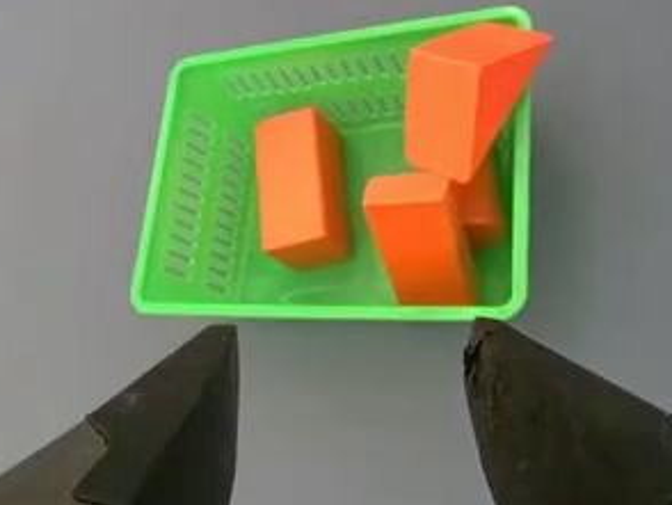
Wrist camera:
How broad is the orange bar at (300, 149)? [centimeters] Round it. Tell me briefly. For the orange bar at (300, 149), the width is 4cm.
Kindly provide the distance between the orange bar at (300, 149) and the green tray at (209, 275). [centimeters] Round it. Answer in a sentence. A string stretched from the orange bar at (300, 149) to the green tray at (209, 275) would measure 7cm.
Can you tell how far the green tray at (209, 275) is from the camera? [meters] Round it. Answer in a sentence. The green tray at (209, 275) has a depth from the camera of 0.32m.
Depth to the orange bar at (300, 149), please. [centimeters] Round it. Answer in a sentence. From the viewpoint of this photo, the orange bar at (300, 149) is 31cm away.
